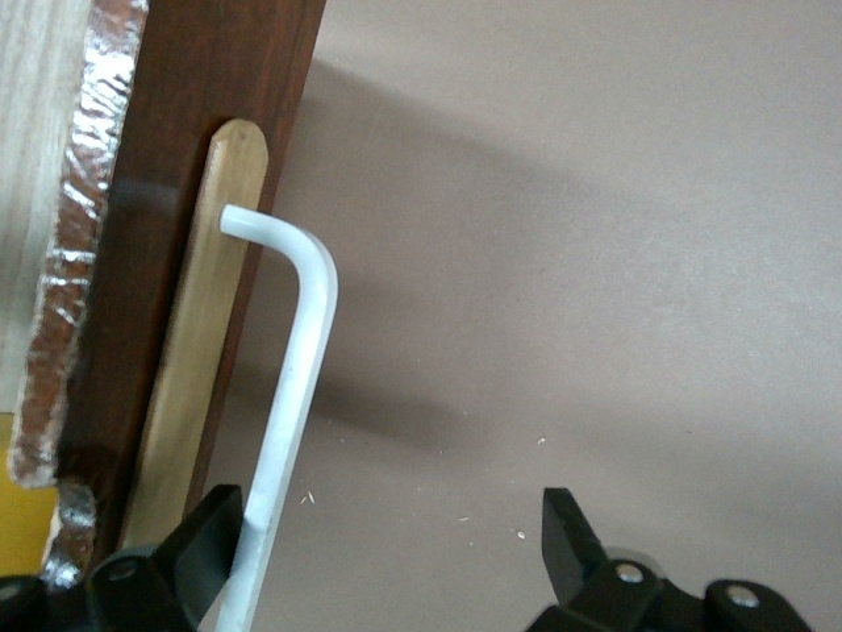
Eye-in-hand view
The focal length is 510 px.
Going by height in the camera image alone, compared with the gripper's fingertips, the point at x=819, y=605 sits lower.
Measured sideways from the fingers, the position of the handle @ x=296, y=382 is 2.2 centimetres to the left.
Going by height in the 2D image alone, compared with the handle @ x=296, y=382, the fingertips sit lower.
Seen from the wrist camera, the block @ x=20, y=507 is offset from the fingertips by 12.1 centimetres to the left.
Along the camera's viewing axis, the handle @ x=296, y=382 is 12.9 centimetres out.
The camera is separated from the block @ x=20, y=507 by 16.4 centimetres.
